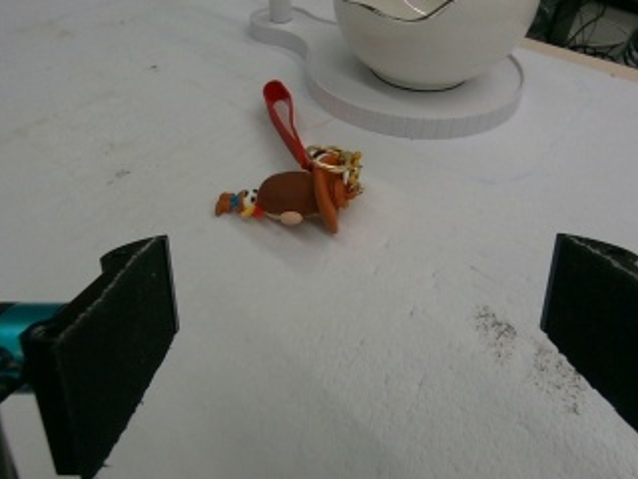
Q: Say the depth of the keychain @ x=294, y=188.
A) 410 millimeters
B) 221 millimeters
A: B)
Q: Checking: how far is the spot at pixel x=16, y=388 from my camera right now?
A) 125 millimeters
B) 63 millimeters
A: B)
Q: which of the spot at pixel x=150, y=390 and the spot at pixel x=391, y=308 does the camera see from farther away
A) the spot at pixel x=391, y=308
B) the spot at pixel x=150, y=390
A: A)
Q: camera to the spot at pixel x=489, y=320 longer than camera to the spot at pixel x=341, y=400?
A) No
B) Yes
A: B)
Q: distance from camera to the spot at pixel x=236, y=440?
A) 281 millimeters
B) 155 millimeters
A: B)
